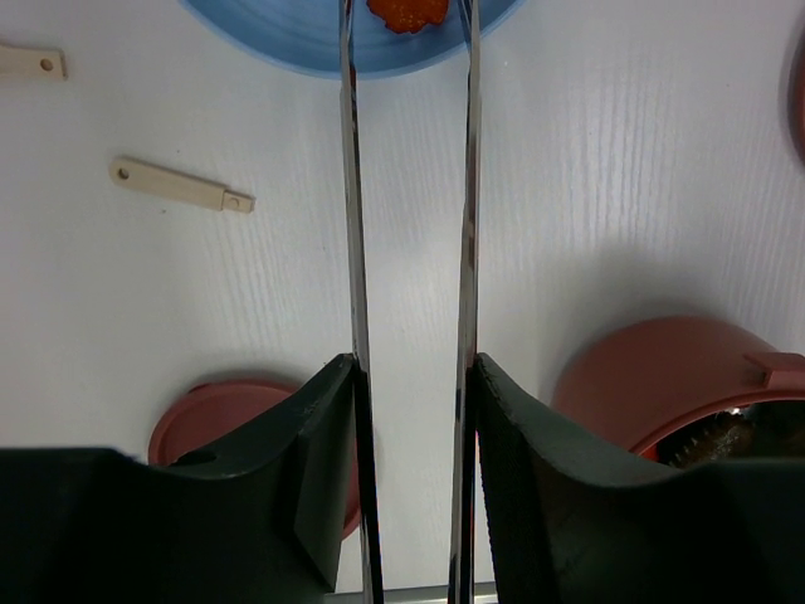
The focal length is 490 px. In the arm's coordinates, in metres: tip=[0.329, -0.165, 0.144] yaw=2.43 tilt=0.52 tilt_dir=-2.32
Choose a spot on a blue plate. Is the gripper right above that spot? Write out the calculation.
Blue plate: at (292, 32)
Where the gripper would land: (409, 257)
Offset right in the image ≈ -0.051 m
Offset up in the image ≈ 0.109 m
Image right, in the arm's axes = (cos(yaw), sin(yaw)) = (cos(2.43), sin(2.43)) = (-0.757, 0.653)
Image up, in the arm's axes = (-sin(yaw), cos(yaw)) = (-0.653, -0.757)
Move = offset right × image right + offset up × image up = -0.051 × (-0.757, 0.653) + 0.109 × (-0.653, -0.757) = (-0.033, -0.116) m
New position = tip + move = (0.329, -0.165) + (-0.033, -0.116) = (0.296, -0.281) m
Distance to move = √((-0.033)² + (-0.116)²) = 0.121 m
Lined up (within 0.02 m)? 0.121 ≥ 0.02, so no
